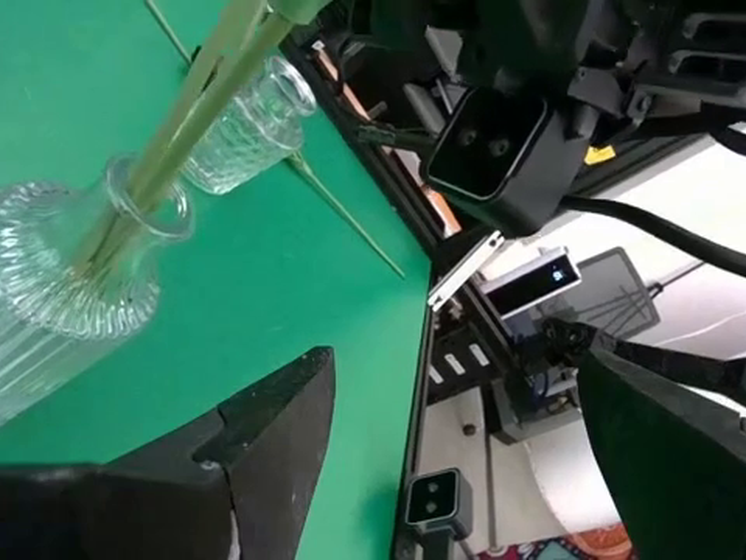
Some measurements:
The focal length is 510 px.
Question: To point the jaws dead-on at the ribbed vase at (34, 296), how much should they move horizontally and vertically in the tool frame?
[a] left by 115 mm, up by 3 mm
[b] right by 115 mm, up by 3 mm
Answer: a

Question: How far in front of the tool tip does the ribbed vase at (34, 296) sit along the tool axis, ignoring sideways offset?
[a] 37 mm
[b] 70 mm
[c] 20 mm
Answer: a

